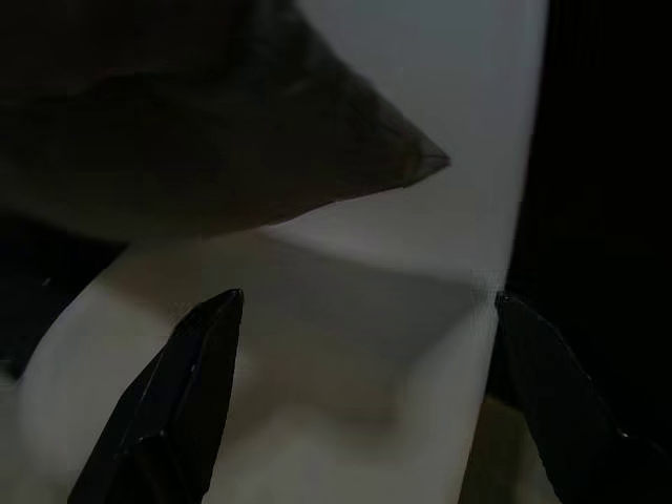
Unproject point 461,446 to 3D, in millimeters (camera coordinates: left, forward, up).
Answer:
(-115, 388, -183)

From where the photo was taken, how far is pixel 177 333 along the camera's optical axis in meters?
0.09

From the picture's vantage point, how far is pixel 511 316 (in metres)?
0.11

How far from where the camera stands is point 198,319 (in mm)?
95

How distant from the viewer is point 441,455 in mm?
383

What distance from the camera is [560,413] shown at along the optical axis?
0.272ft

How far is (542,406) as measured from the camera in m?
0.09

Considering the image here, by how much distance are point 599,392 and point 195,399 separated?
7.2 centimetres

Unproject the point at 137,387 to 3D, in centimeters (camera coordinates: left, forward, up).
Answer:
(3.6, 7.7, -2.6)

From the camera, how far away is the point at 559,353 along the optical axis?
0.08 metres

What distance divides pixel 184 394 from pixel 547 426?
0.07 meters

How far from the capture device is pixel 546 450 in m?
0.09

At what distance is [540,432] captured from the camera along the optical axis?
0.298ft

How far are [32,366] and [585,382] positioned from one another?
0.53 m

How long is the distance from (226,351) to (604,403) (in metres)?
0.08

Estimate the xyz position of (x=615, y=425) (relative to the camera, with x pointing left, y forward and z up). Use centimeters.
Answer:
(-4.5, 6.8, -2.9)

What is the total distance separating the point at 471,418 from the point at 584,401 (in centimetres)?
36.8
